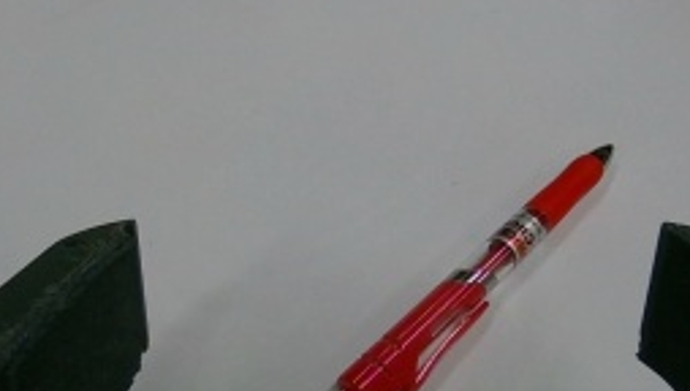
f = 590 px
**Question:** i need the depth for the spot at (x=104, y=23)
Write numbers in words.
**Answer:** Twenty-eight centimetres

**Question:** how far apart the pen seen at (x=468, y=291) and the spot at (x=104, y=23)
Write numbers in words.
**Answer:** Twenty-one centimetres

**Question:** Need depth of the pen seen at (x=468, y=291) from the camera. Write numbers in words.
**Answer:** Seventeen centimetres

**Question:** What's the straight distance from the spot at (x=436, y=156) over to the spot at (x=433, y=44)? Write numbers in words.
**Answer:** Eight centimetres

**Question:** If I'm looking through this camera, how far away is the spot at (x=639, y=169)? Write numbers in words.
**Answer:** Twenty-three centimetres

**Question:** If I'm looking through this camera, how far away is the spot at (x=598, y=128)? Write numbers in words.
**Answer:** Twenty-four centimetres

